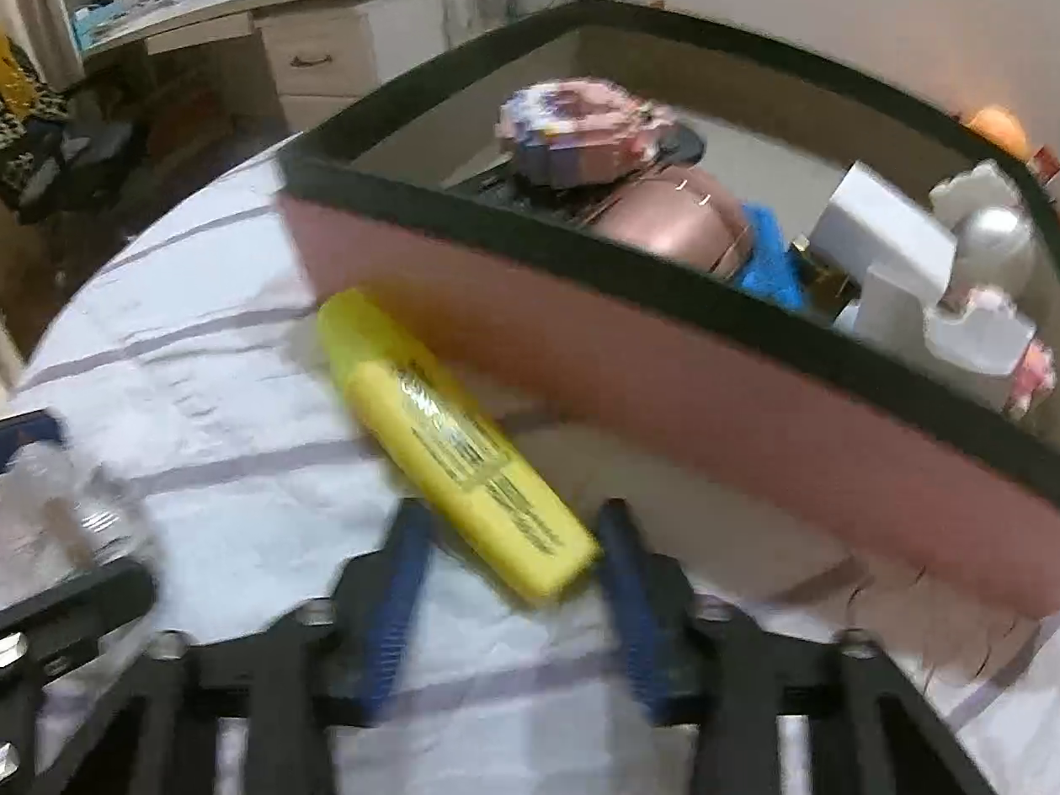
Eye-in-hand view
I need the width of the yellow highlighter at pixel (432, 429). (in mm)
about 22 mm

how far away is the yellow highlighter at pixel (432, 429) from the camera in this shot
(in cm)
about 11.7 cm

